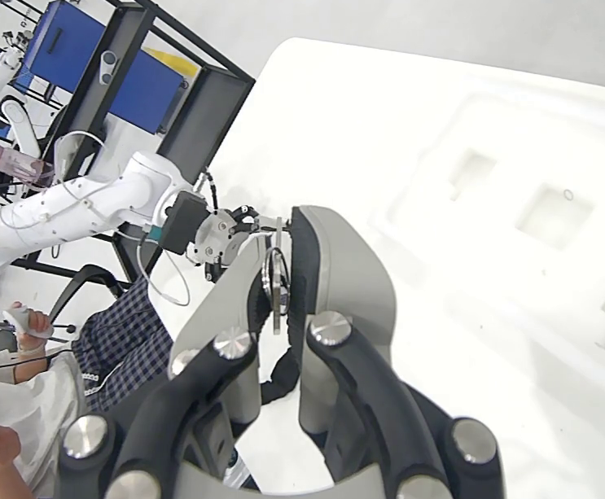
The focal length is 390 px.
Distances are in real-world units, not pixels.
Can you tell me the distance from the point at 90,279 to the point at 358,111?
90.7cm

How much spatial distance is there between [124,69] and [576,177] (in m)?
0.995

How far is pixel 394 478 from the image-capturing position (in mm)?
63

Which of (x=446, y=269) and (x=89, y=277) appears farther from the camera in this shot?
(x=89, y=277)

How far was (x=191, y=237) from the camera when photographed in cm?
45.0

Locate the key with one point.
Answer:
(274, 278)

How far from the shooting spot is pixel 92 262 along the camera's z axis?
8.461 ft

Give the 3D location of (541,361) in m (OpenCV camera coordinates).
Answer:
(0.216, 0.101, 0.352)

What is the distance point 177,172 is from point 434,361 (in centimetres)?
42.2

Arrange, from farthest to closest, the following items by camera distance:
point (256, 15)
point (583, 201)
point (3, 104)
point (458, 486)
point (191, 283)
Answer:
point (3, 104), point (256, 15), point (191, 283), point (583, 201), point (458, 486)

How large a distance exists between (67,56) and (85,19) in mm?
205

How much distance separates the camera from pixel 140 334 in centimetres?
92.0

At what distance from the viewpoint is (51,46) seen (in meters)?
1.783

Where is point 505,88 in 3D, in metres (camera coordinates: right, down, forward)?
(0.216, -0.173, 0.403)

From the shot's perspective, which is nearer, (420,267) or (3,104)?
(420,267)

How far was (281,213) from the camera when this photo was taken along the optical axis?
2.039 feet

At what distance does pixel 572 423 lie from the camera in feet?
1.066

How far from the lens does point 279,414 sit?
52.4cm
